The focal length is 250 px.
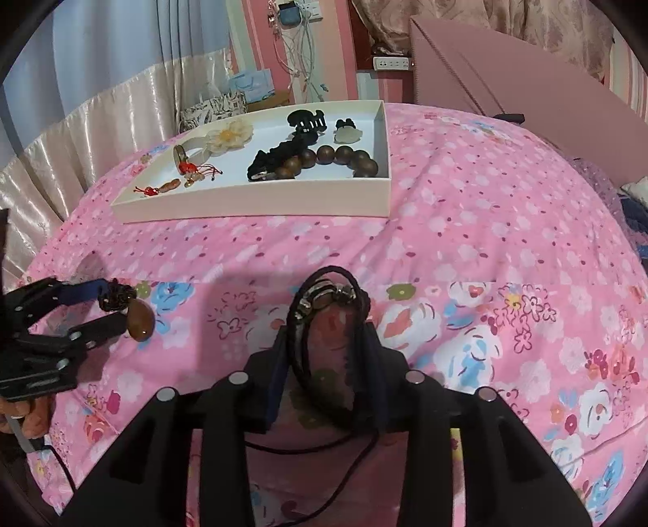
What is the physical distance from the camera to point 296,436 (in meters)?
0.094

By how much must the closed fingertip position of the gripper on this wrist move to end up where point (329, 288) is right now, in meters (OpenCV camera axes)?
(0.001, -0.024, 0.012)

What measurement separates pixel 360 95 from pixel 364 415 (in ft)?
3.735

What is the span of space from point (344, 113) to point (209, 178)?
0.717 ft

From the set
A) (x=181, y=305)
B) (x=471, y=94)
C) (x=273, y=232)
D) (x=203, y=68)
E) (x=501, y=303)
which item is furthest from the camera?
(x=203, y=68)

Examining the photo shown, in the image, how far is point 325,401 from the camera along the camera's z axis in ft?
0.338

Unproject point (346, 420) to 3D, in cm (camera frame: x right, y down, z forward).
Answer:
(1.0, 6.9, 9.6)

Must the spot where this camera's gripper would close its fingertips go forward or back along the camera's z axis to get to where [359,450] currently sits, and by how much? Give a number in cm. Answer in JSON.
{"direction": "back", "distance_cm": 4.3}

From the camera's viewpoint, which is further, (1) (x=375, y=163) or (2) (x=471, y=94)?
(2) (x=471, y=94)

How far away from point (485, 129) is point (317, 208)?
320 millimetres

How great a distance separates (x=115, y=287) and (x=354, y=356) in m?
0.198

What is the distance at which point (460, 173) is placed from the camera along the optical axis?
8.00 inches

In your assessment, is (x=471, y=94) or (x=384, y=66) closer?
(x=471, y=94)

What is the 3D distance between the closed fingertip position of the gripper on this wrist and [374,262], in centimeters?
5.4

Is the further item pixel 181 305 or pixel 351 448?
pixel 181 305

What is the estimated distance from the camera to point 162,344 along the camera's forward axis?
131mm

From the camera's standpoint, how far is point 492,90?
61.8 centimetres

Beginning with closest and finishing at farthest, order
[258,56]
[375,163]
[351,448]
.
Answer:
1. [351,448]
2. [375,163]
3. [258,56]

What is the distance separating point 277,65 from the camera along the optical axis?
825mm

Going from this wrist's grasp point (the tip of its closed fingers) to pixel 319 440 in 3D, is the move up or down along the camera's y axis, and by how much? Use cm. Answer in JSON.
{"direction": "down", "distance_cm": 4.1}

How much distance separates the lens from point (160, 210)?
0.216 m

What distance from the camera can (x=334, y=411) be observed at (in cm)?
10.0

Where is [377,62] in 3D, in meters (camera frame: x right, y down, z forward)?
(0.207, -0.809, 0.731)

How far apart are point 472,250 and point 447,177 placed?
8.9cm

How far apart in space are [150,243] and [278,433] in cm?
21.3

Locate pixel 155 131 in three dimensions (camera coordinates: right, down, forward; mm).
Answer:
(-514, -407, 544)

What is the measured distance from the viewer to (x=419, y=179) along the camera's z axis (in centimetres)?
19.9
